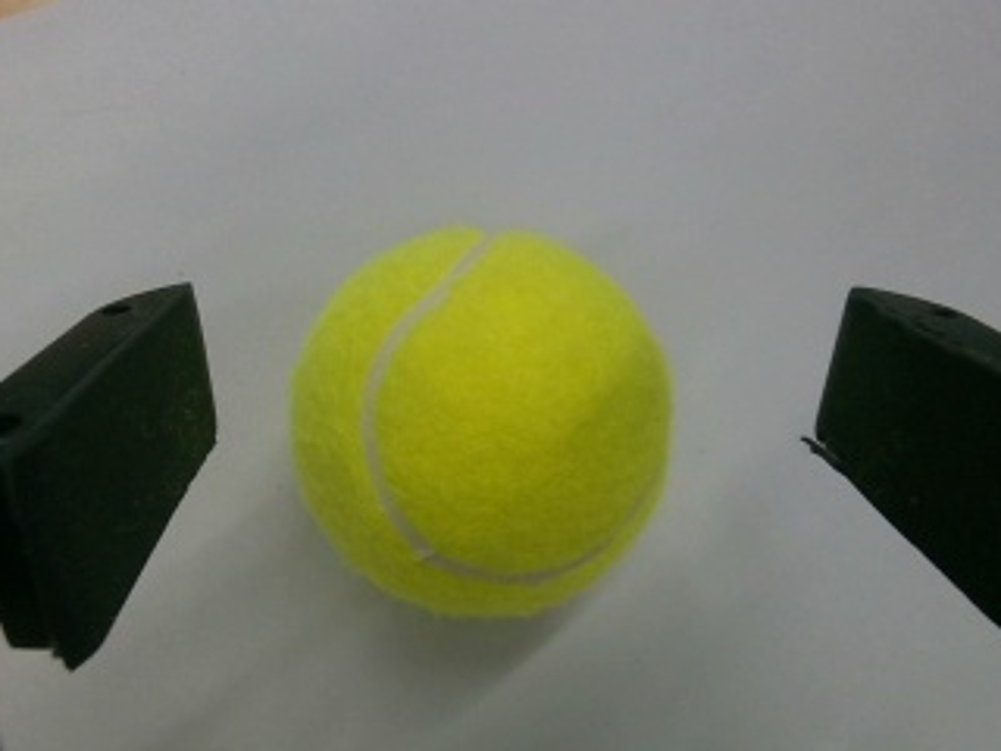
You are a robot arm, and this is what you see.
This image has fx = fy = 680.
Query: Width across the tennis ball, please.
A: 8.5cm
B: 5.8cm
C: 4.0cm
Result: B
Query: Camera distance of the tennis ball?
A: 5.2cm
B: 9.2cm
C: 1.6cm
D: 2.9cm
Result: B
